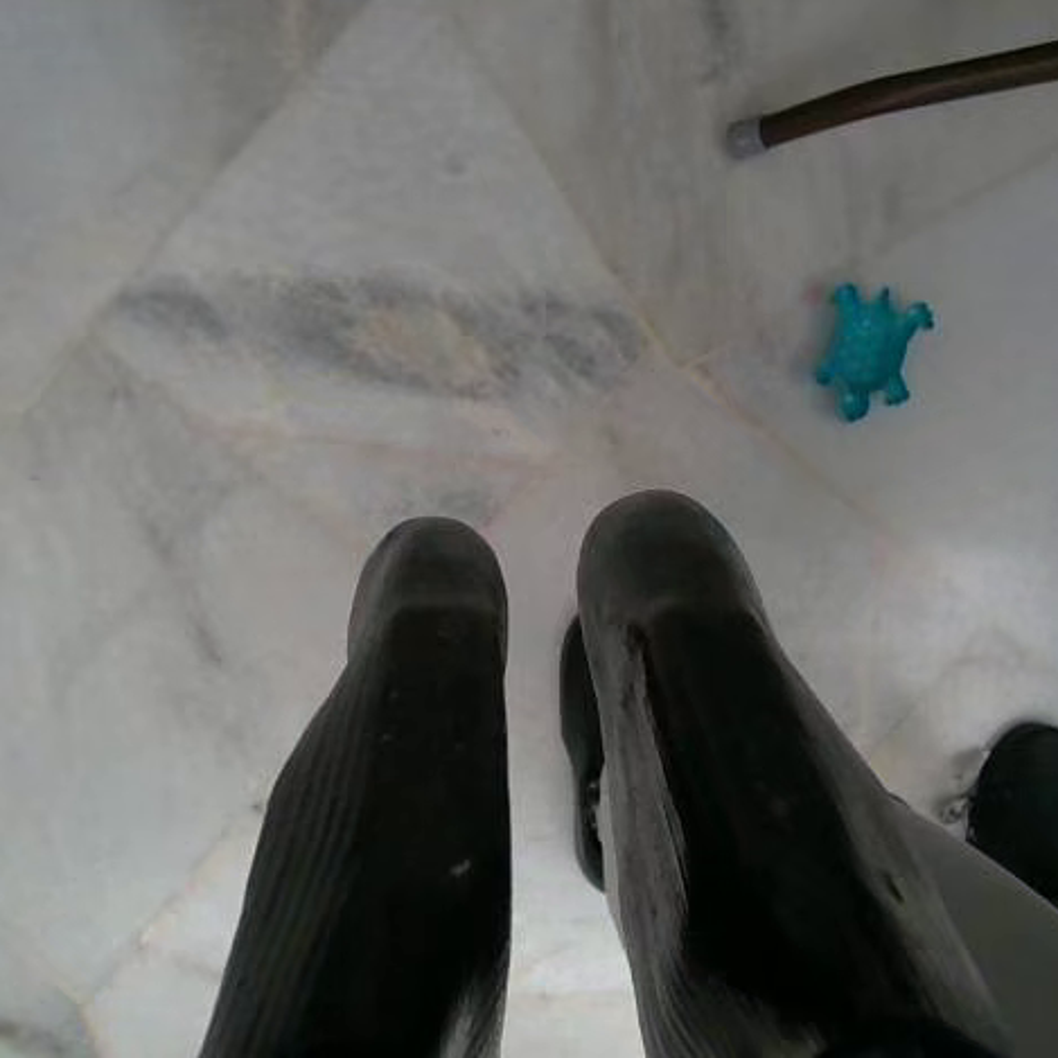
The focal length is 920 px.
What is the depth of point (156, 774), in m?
0.66
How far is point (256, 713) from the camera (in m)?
0.65
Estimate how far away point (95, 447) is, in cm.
66.4
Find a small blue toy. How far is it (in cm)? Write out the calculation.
Location: (862, 359)
Edge pixels: (858, 418), (888, 288)
Size in pixels = √((888 - 858)² + (418 - 288)²) = 133 px
True size ≈ 9.0 cm
Depth = focal length · true size / size in pixels = 920 · 9.0 / 133 = 62.3 cm
